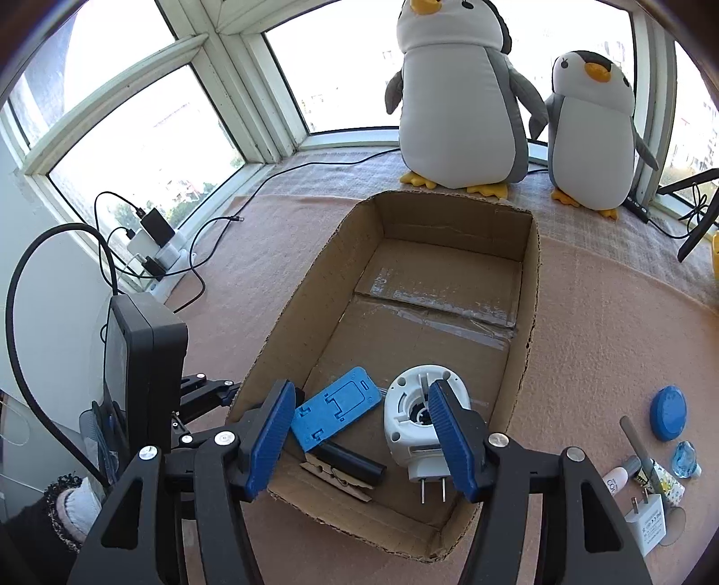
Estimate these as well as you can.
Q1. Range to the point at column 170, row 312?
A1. Maybe 11.4 centimeters.

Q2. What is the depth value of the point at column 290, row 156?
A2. I'd estimate 55.0 centimeters.

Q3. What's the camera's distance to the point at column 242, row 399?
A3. Estimated at 18.5 centimeters.

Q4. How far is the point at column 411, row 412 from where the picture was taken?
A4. About 15.8 centimeters.

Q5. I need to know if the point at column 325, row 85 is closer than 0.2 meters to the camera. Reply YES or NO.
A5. NO

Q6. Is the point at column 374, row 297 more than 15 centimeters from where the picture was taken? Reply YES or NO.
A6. YES

